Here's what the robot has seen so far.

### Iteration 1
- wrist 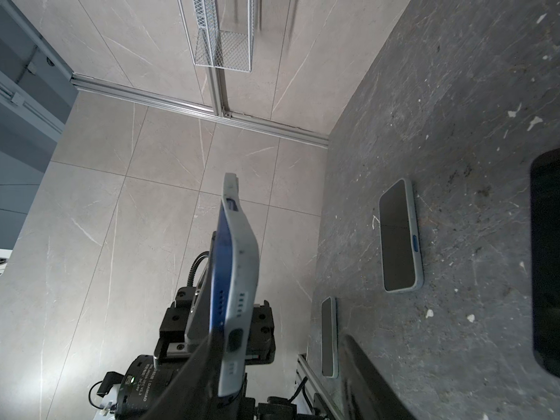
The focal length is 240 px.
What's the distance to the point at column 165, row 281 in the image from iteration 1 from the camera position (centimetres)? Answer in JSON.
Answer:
{"result_cm": 75.3}

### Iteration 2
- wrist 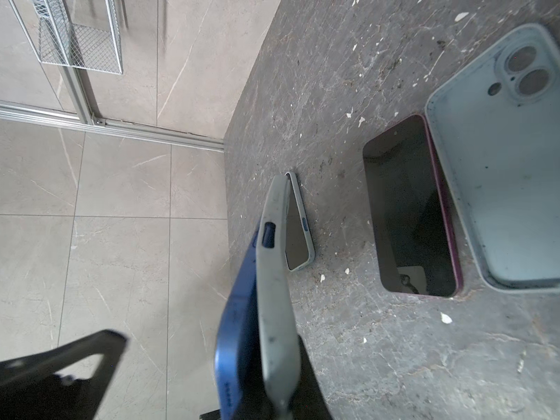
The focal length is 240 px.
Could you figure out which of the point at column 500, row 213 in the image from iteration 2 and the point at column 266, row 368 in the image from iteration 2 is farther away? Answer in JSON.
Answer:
{"result": "point at column 500, row 213 in the image from iteration 2"}
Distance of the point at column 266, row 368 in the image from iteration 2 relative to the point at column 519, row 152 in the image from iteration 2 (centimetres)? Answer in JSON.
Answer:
{"result_cm": 19.7}
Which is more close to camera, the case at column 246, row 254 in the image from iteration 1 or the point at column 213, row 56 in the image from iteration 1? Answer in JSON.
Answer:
{"result": "case at column 246, row 254 in the image from iteration 1"}
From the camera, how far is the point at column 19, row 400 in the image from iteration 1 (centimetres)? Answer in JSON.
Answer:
{"result_cm": 63.9}
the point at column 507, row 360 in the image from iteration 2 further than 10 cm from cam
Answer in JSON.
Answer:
{"result": true}
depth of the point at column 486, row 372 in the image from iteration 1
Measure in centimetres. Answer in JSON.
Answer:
{"result_cm": 19.8}
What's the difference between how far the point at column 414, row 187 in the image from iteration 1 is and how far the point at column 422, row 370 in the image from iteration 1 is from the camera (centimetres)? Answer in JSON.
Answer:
{"result_cm": 7.2}
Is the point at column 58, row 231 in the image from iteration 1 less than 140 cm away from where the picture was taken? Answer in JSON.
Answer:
{"result": true}
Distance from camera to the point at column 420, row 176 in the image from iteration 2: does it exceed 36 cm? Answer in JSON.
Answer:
{"result": false}
